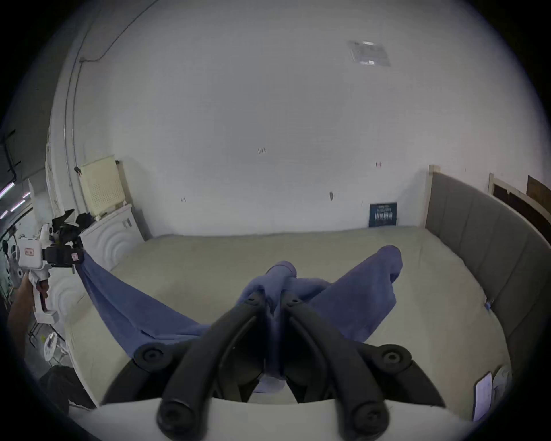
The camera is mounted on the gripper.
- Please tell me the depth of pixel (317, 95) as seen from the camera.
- 641 millimetres.
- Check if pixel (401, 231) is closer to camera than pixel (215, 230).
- Yes.
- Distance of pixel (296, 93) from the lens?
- 655 millimetres.
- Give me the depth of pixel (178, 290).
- 593 millimetres.
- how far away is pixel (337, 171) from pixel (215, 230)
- 864 millimetres.
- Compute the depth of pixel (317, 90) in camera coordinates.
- 629 millimetres.
